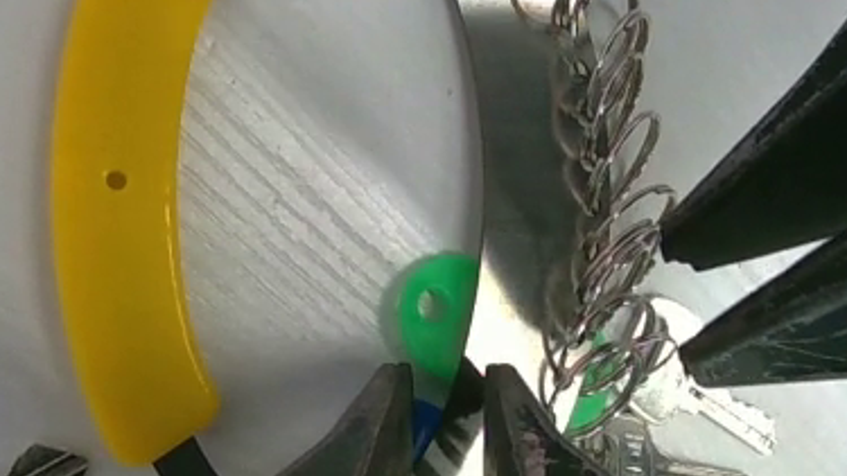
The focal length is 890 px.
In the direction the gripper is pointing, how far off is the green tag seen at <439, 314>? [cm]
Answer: The forward offset of the green tag seen at <439, 314> from the gripper's fingertips along the tool axis is 1.3cm.
